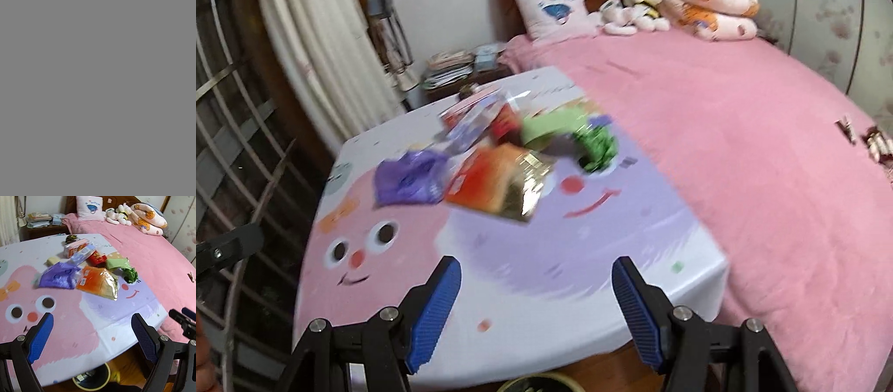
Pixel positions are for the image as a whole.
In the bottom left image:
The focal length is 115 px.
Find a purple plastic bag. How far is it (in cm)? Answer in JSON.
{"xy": [59, 277], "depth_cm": 39.4}
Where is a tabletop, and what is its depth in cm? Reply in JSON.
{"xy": [69, 336], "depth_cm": 29.2}
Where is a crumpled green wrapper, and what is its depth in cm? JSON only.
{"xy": [130, 274], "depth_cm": 49.3}
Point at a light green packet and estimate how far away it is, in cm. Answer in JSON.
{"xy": [116, 264], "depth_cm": 48.3}
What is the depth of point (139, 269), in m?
0.846
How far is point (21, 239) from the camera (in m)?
1.249
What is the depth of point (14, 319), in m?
0.281
